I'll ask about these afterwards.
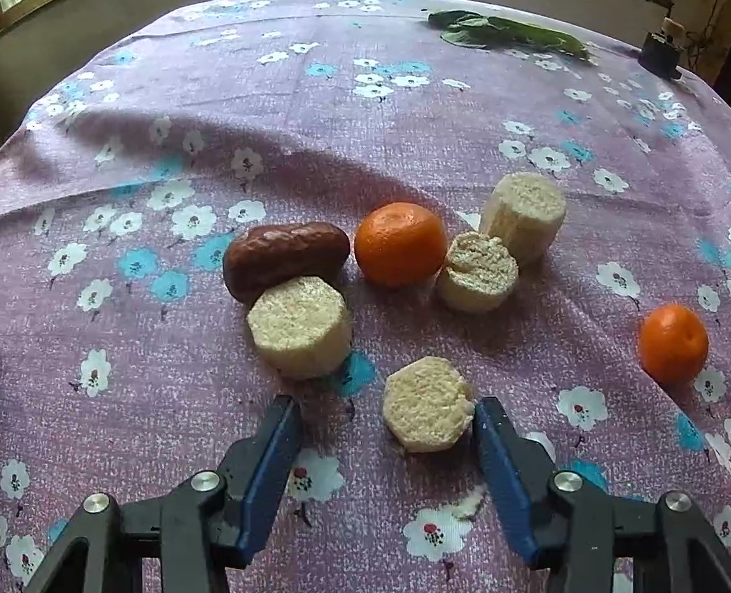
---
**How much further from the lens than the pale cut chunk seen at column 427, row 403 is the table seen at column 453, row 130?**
10.8 centimeters

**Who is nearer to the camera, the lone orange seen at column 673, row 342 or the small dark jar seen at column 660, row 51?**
the lone orange

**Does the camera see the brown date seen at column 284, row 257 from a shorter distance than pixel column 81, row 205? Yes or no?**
yes

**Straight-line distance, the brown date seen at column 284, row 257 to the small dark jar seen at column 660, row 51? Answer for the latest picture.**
58.4 centimeters

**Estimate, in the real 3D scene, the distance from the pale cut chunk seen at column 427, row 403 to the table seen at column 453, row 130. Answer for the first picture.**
17.7 centimeters

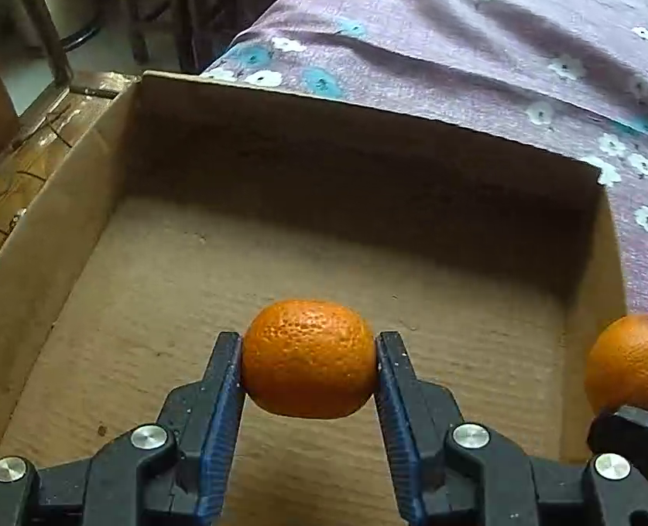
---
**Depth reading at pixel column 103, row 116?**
16.9 centimeters

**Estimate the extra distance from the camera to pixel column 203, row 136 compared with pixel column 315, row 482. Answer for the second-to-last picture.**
8.3 centimeters

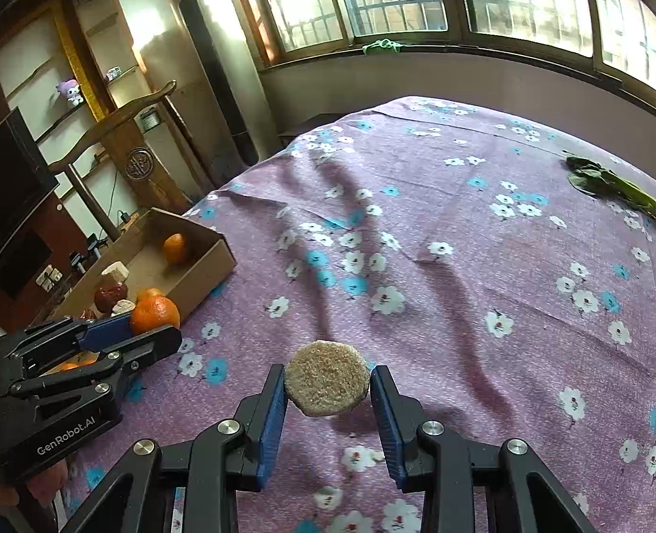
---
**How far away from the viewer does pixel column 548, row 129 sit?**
39.1 centimeters

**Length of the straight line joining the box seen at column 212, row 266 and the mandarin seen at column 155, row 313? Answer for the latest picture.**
10.9 centimeters

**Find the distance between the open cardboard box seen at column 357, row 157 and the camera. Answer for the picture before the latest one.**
20.5 centimeters

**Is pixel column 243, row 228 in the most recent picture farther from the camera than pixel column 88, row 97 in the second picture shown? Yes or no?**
no

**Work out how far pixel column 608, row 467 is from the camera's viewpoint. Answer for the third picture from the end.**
11.2 centimeters

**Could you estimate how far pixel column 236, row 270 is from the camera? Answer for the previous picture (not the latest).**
18.0 centimeters

